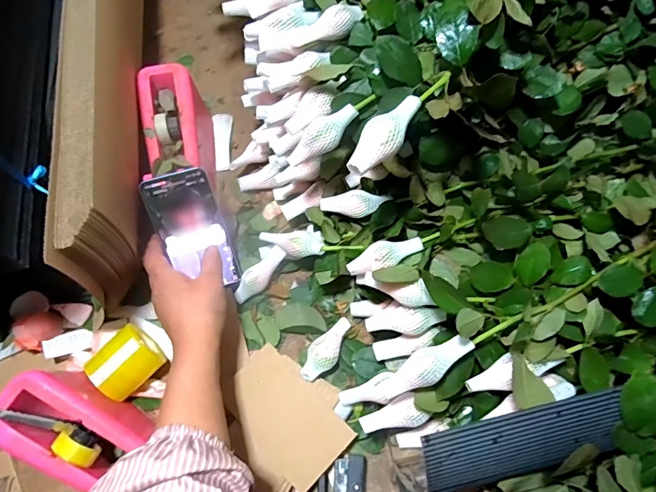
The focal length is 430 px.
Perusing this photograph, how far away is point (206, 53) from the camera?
693mm

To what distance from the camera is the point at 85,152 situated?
0.384 meters

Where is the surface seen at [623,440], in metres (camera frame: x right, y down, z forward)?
(0.204, 0.134, 0.298)

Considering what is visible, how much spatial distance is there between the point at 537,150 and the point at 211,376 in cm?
42.7

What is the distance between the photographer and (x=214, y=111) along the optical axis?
2.150 feet

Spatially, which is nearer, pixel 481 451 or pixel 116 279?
pixel 481 451

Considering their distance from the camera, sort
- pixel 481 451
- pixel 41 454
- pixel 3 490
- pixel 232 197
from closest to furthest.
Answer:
pixel 481 451, pixel 41 454, pixel 3 490, pixel 232 197

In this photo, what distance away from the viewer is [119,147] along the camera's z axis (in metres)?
0.460

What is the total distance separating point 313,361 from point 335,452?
9.5cm

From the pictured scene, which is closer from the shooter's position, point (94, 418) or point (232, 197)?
point (94, 418)

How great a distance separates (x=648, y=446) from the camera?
303mm

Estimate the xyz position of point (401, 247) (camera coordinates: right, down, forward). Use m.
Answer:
(0.078, 0.002, 0.457)

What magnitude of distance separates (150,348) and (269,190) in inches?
9.59

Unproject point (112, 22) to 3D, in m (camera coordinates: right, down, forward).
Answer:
(-0.245, -0.255, 0.492)

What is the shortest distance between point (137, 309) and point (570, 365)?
469 mm

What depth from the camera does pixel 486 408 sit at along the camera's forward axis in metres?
0.377

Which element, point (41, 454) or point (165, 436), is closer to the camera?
point (165, 436)

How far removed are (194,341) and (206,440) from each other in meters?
0.094

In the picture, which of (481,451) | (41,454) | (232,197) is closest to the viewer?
(481,451)

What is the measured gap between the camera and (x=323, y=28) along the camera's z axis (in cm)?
44.0

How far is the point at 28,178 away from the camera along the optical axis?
427 millimetres

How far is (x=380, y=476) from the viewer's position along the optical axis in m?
0.460

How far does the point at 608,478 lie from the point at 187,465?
29.3 centimetres
